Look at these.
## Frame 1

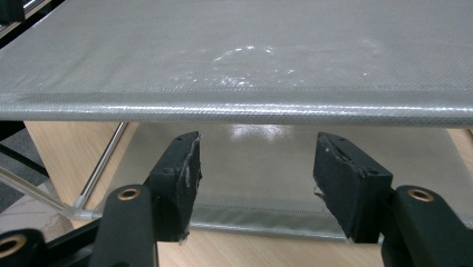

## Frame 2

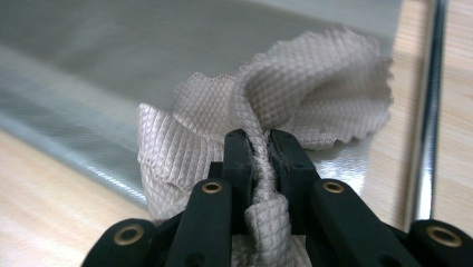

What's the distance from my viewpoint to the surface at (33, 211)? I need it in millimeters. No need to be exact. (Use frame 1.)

Its depth is about 357 millimetres.

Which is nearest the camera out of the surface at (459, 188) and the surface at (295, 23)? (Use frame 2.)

It looks like the surface at (459, 188) is nearer.

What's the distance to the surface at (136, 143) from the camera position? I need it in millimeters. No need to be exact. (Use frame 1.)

357 millimetres.

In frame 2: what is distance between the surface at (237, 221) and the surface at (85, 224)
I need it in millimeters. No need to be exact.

It's about 82 millimetres.

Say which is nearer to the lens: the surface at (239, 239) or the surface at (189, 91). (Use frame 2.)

The nearer one is the surface at (239, 239).

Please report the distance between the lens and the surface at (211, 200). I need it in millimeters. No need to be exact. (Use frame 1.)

It's roughly 285 millimetres from the lens.

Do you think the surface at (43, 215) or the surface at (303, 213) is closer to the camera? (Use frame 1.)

The surface at (303, 213) sits closer.

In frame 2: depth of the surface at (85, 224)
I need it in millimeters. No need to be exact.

About 111 millimetres from the camera.

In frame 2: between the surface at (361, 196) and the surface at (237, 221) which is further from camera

I'd go with the surface at (361, 196).

